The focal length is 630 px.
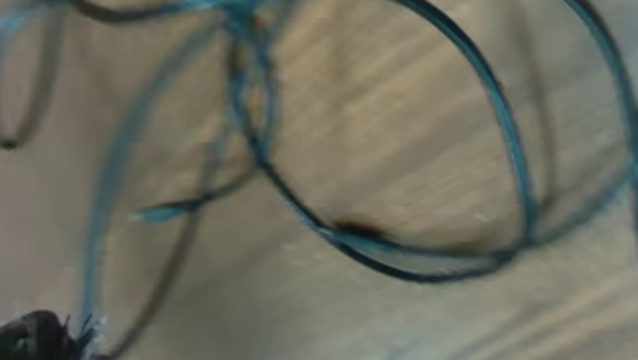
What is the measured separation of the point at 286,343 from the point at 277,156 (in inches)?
5.92

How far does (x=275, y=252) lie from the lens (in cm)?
37.7

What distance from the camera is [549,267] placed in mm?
264

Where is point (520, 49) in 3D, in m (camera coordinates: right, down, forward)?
(0.073, -0.047, 0.218)

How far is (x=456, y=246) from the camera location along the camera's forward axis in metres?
0.289

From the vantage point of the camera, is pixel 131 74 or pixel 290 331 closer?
pixel 131 74

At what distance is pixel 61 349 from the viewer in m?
0.094

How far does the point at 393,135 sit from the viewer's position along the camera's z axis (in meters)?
0.276

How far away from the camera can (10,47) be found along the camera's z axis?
0.433m

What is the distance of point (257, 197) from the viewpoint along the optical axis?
359 mm

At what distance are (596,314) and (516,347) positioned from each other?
0.050 meters

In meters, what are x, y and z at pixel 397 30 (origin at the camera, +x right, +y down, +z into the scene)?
(0.032, -0.060, 0.245)

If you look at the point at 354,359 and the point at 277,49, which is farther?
the point at 354,359

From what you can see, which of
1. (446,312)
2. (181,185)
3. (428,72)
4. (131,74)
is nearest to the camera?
(428,72)

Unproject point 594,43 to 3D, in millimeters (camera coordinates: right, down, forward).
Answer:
(93, -46, 201)

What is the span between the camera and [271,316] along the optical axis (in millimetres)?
419

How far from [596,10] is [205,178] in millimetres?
247

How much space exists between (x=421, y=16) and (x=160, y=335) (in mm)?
386

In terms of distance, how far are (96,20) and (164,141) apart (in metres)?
0.077

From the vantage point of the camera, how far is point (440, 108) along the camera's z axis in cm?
25.3

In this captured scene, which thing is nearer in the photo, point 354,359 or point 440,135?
point 440,135

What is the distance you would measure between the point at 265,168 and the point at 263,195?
2.0 centimetres

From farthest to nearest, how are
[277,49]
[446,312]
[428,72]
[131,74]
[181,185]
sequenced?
1. [181,185]
2. [131,74]
3. [446,312]
4. [277,49]
5. [428,72]
